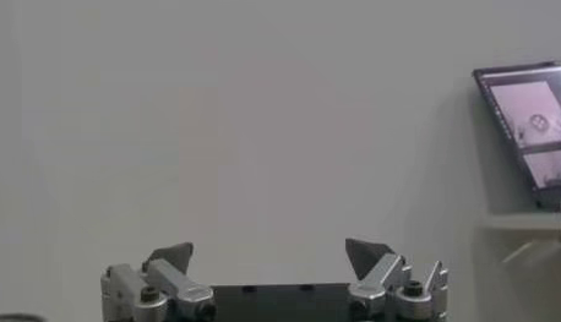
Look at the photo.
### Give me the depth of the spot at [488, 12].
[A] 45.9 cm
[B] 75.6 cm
B

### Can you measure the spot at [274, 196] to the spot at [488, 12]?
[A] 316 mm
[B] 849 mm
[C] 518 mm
C

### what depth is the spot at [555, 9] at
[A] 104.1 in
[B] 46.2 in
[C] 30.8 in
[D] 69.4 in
C

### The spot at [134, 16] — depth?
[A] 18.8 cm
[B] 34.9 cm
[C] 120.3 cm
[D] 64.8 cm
D

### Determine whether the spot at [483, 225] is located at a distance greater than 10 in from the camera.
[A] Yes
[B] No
A

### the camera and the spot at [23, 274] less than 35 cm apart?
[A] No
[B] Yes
A

